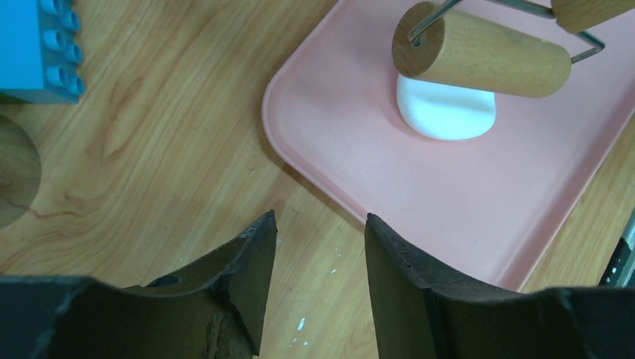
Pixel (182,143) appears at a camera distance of 0.183 m.
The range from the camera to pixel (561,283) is 0.256 m.
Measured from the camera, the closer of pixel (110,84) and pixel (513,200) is pixel (110,84).
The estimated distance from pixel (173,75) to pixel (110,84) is 0.032 m.
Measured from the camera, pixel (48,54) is 0.144 m away.
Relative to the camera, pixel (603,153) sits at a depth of 0.260 m.
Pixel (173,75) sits 0.180 m from the camera.
